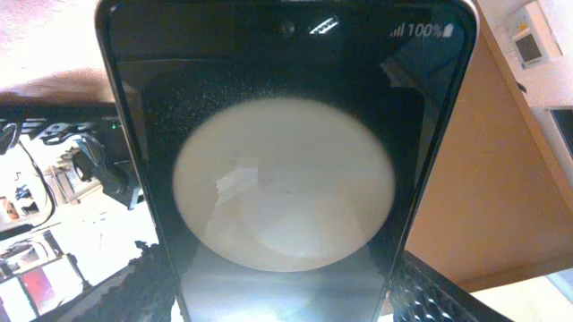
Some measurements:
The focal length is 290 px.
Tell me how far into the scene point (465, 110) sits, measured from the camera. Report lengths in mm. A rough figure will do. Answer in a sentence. The camera is 804 mm from point (465, 110).
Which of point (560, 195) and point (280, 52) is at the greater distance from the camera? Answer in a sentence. Point (560, 195) lies farther out.
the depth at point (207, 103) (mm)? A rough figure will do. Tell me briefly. 63 mm or so.
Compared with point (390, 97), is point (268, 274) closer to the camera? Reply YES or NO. NO
